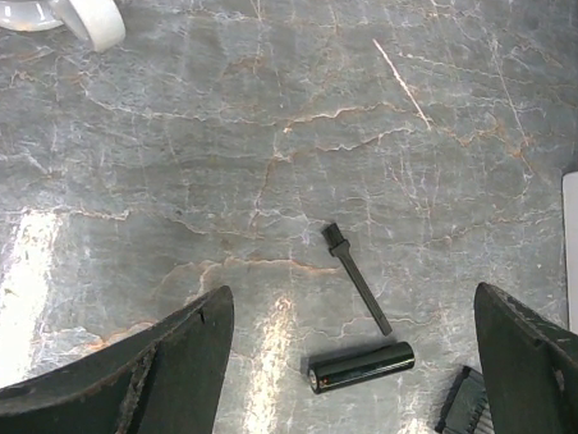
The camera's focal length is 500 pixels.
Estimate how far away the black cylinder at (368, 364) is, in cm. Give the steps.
Real span ≈ 6.8 cm
Edges: (310, 380), (414, 352)
Apparent span = √((414 − 310)² + (380 − 352)²) = 108 px
Depth = focal length × real span / apparent span = 500 × 6.8 / 108 = 31.5 cm
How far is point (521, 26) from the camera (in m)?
0.379
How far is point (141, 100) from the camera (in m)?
0.262
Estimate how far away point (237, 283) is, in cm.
28.4
